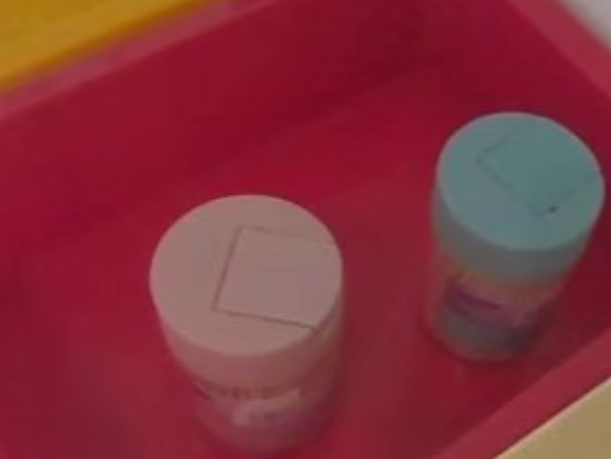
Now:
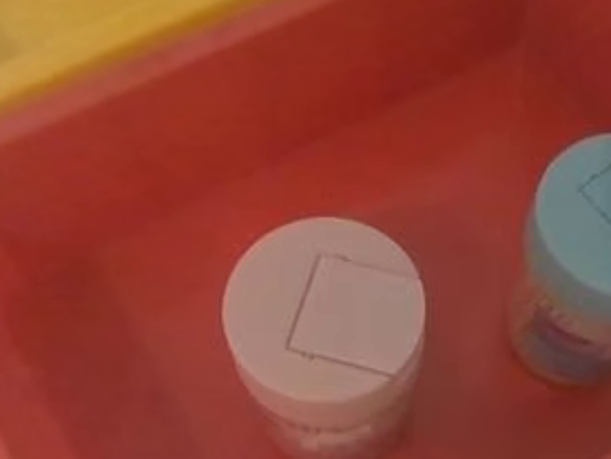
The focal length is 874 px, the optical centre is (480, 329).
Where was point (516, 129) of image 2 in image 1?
[421, 138]
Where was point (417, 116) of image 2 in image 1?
[326, 131]
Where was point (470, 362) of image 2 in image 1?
[391, 348]
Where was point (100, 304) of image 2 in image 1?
[27, 317]
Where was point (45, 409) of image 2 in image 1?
out of view
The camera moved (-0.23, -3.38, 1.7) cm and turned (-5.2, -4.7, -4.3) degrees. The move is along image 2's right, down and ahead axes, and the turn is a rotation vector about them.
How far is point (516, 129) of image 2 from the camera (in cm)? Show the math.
Same point in image 1: (421, 138)
Lens distortion: small
With the camera's turn undone = (421, 138) rotated by (5.2, 4.7, 4.3) degrees = (510, 52)
Disparity in y = 52 - 129 = -77 px
Pixels from centre = 52 - 329 = -277 px
Depth = (focal length * move down - pixels from centre * move ahead) / disparity = (874 * (-3.38) - (-277) * 1.7) / (-77) = (-2954.12 - (-470.9)) / (-77) = -2483.22 / (-77) = 32.2 cm
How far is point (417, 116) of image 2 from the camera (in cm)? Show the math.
Same point in image 1: (326, 131)
Lens distortion: small
With the camera's turn undone = (326, 131) rotated by (5.2, 4.7, 4.3) degrees = (414, 40)
Disparity in y = 40 - 116 = -76 px
Pixels from centre = 40 - 329 = -289 px
Depth = (focal length * move down - pixels from centre * move ahead) / disparity = (874 * (-3.38) - (-289) * 1.7) / (-76) = (-2954.12 - (-491.3)) / (-76) = -2462.82 / (-76) = 32.4 cm
